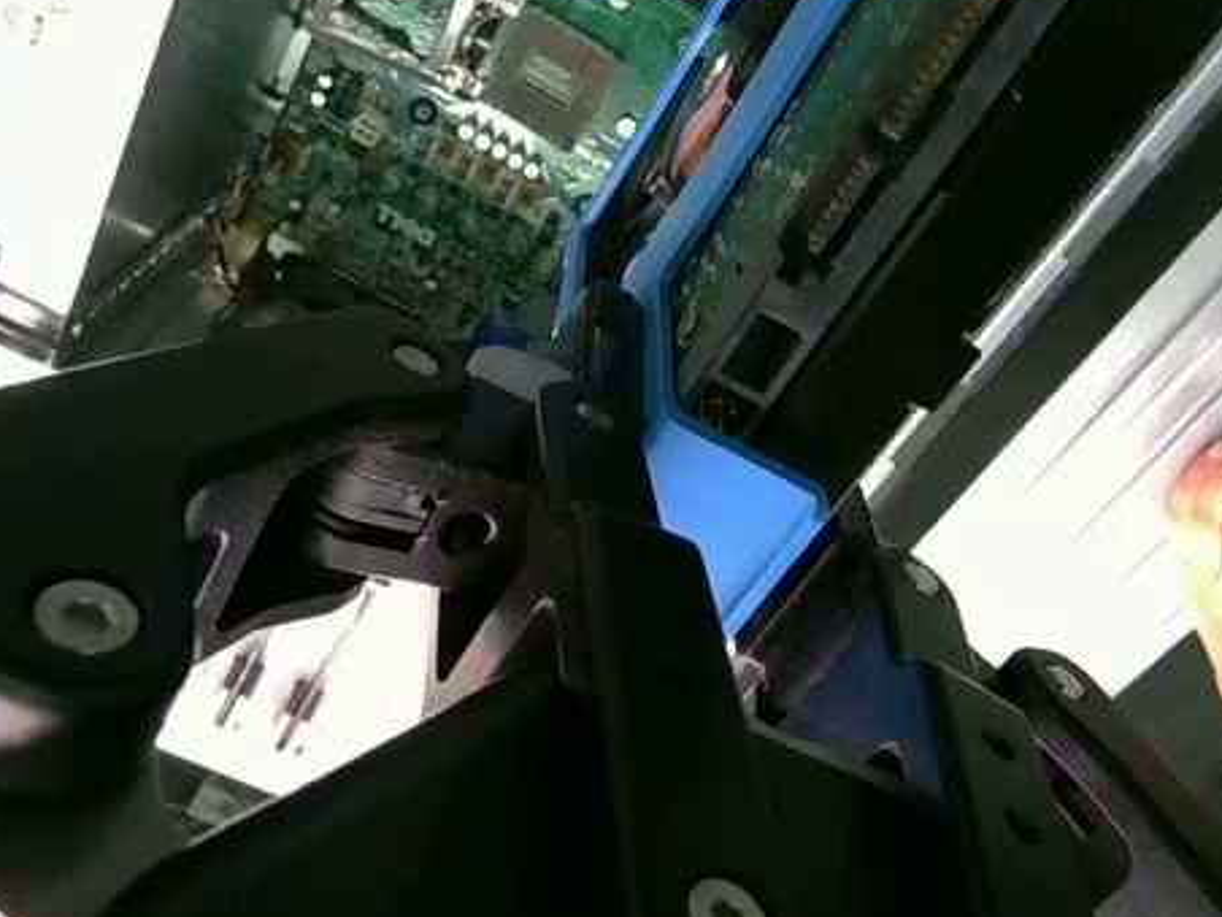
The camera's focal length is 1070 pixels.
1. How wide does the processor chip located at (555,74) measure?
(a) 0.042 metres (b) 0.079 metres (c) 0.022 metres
a
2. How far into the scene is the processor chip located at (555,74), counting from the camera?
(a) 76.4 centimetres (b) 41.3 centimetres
b
